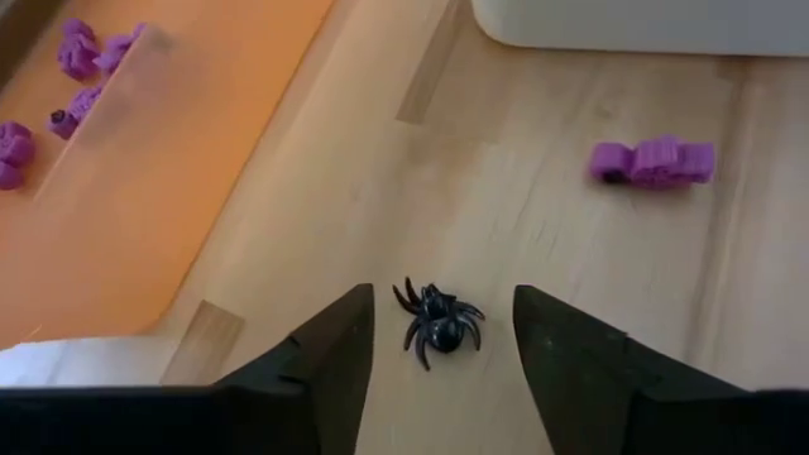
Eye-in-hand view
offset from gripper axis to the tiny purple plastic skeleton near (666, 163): Right 2.7 inches, up 1.3 inches
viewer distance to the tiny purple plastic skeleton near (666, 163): 4.9 inches
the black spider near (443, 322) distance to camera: 5.3 inches
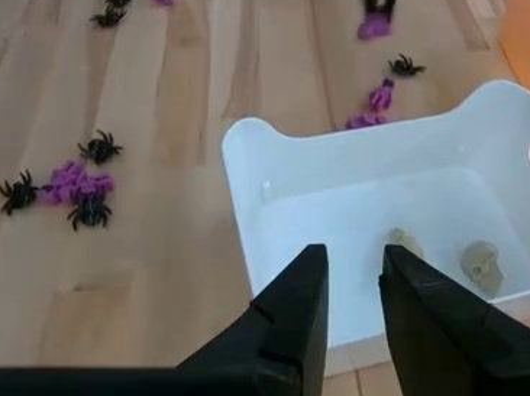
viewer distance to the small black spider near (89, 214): 12.3 inches
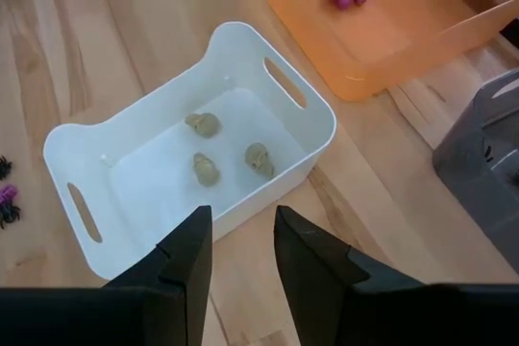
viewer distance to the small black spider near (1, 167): 13.3 inches
